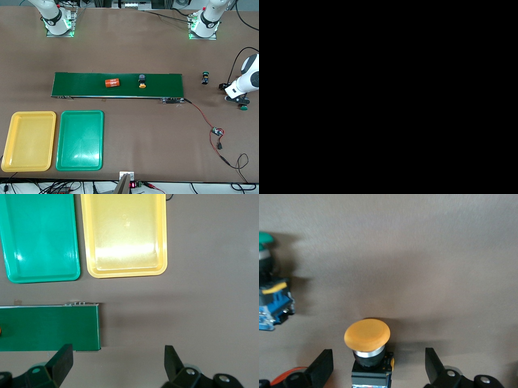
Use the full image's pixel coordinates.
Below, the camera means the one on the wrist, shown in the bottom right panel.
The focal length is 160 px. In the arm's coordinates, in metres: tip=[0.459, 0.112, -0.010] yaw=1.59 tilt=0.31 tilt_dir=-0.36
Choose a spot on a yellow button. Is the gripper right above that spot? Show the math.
Yellow button: pixel (367, 349)
Where the gripper would land: (379, 352)
Offset right in the picture ≈ -0.003 m
Offset up in the picture ≈ 0.031 m
Picture right, in the arm's axes = (cos(yaw), sin(yaw)) = (cos(1.59), sin(1.59)) = (-0.019, 1.000)
Picture up, in the arm's axes = (-sin(yaw), cos(yaw)) = (-1.000, -0.019)
Move = offset right × picture right + offset up × picture up = -0.003 × (-0.019, 1.000) + 0.031 × (-1.000, -0.019) = (-0.031, -0.004) m
Target = tip + move = (0.459, 0.112) + (-0.031, -0.004) = (0.428, 0.108) m
Distance to move = √((-0.031)² + (-0.004)²) = 0.031 m
Lined up (within 0.02 m)? 0.031 ≥ 0.02, so no
